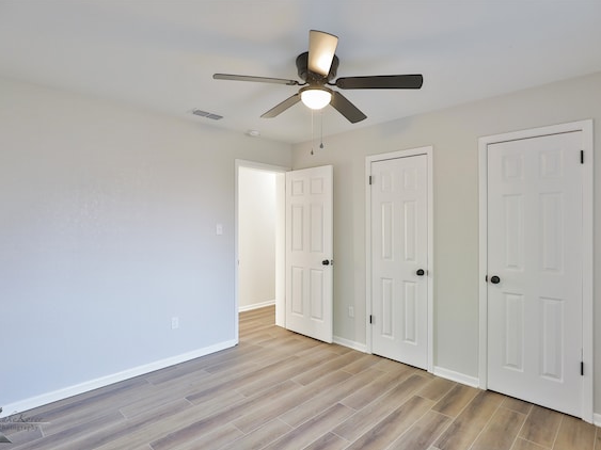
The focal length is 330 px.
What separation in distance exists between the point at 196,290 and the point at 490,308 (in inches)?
113

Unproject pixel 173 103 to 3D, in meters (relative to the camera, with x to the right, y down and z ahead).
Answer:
(-1.16, -1.11, 3.05)

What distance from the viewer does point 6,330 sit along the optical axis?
2.50 meters

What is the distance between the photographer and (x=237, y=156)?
395 cm

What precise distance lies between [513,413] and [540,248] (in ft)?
4.17

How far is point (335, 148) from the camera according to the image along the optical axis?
4014mm

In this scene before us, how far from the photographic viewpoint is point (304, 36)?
1.96m

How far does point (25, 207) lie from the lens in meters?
2.58

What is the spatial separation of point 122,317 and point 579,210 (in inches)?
153

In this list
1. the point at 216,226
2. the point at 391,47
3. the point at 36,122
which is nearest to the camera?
the point at 391,47

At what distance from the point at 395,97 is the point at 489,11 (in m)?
1.16

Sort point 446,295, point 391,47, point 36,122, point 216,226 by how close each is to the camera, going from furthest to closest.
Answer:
point 216,226 → point 446,295 → point 36,122 → point 391,47

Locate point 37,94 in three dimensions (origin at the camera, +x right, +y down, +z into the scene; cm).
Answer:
(-208, -104, 264)

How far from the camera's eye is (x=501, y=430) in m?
2.29

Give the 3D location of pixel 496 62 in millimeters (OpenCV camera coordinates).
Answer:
(1339, -1110, 2248)

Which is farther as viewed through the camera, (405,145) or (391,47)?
(405,145)

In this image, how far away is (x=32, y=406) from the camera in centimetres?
259

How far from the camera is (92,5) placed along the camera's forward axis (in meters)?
1.72

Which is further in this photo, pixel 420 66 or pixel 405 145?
pixel 405 145

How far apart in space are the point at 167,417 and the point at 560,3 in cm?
353

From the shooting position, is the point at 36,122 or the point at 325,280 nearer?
the point at 36,122

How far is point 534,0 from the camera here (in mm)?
1637

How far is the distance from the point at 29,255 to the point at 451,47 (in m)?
3.37
